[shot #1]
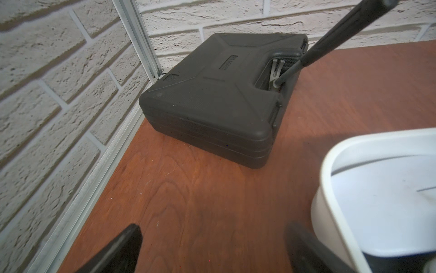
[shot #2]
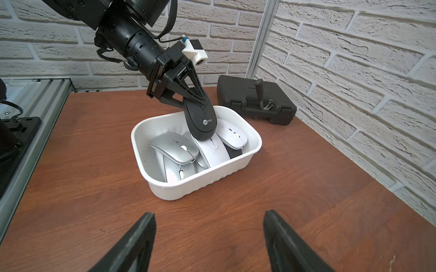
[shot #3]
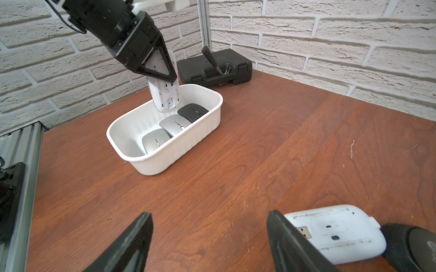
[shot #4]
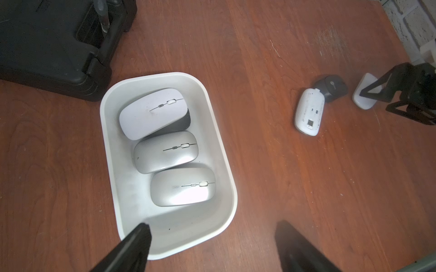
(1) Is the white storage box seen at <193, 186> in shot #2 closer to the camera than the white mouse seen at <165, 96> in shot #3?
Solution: Yes.
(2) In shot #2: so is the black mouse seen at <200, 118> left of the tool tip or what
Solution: Yes.
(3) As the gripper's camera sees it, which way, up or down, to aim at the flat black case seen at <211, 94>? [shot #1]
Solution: Up.
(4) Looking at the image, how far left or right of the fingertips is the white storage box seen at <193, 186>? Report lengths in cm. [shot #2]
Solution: 3.1 centimeters to the left.
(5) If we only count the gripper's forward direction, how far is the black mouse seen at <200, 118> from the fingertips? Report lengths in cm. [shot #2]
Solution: 20.6 centimeters.
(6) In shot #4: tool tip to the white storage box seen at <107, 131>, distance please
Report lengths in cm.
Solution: 20.1 centimeters.
